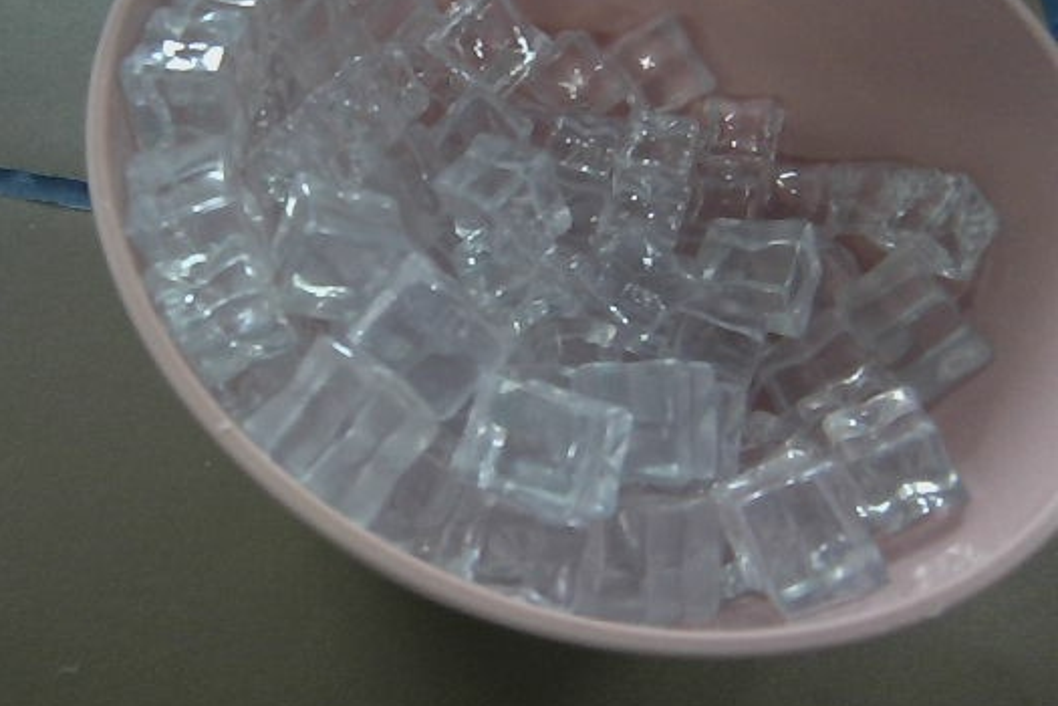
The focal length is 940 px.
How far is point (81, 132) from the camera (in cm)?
28.5
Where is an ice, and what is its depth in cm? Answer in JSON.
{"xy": [545, 446], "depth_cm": 17.2}
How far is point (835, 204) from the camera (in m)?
0.236
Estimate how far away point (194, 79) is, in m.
0.182
